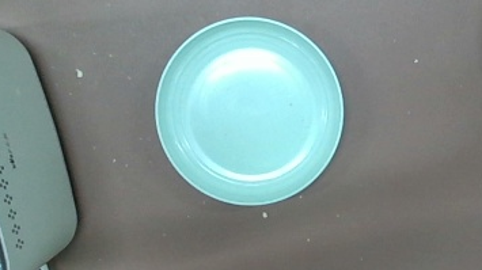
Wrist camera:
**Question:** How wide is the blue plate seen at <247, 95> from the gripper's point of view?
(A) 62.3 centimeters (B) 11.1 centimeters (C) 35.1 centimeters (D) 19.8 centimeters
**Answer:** (D)

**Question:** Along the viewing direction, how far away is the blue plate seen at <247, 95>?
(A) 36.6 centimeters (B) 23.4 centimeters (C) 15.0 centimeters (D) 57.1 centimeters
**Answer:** (D)

